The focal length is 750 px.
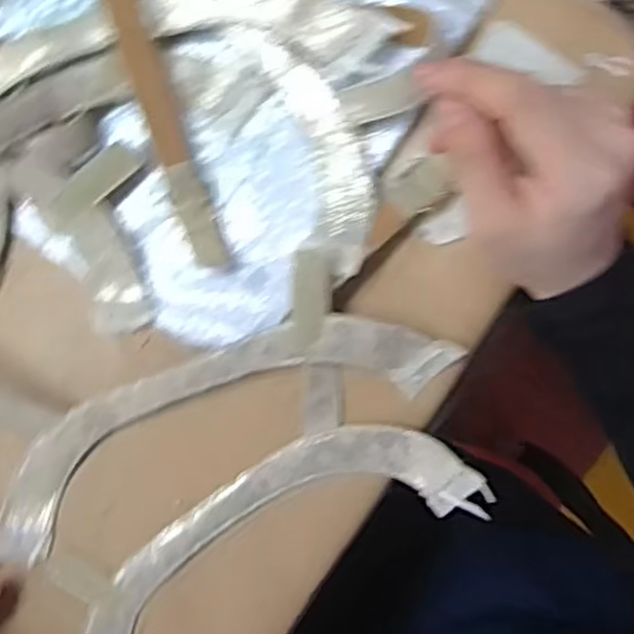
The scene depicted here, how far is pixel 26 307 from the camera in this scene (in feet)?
1.303

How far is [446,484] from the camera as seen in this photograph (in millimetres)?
376

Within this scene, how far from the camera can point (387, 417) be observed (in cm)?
38.2

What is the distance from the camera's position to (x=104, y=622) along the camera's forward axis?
394 millimetres

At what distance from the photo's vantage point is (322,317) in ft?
1.187

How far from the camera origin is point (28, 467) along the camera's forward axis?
0.392 meters

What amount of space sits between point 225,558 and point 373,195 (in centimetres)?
20.1

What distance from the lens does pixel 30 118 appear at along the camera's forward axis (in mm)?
362

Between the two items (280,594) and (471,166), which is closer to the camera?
(471,166)

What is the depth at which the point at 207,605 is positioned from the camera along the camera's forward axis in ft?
1.285

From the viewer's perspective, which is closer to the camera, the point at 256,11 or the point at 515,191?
the point at 515,191

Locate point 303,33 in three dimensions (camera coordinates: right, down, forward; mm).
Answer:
(-7, -136, 362)

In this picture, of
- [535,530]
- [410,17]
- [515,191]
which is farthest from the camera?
[535,530]

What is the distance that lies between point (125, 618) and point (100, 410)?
113 millimetres

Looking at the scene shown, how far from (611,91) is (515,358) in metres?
0.249

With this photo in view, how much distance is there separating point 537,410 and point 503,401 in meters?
0.025

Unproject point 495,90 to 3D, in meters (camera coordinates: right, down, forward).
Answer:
(0.065, -0.082, 0.278)

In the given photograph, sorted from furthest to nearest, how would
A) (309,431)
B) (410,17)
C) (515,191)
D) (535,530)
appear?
(535,530)
(309,431)
(410,17)
(515,191)

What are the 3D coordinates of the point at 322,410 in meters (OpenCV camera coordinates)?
(0.003, 0.048, 0.383)

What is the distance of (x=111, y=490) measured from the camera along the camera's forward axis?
15.51 inches

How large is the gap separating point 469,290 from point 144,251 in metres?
0.166

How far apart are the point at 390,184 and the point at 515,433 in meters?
0.275

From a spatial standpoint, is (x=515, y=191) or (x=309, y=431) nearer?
(x=515, y=191)
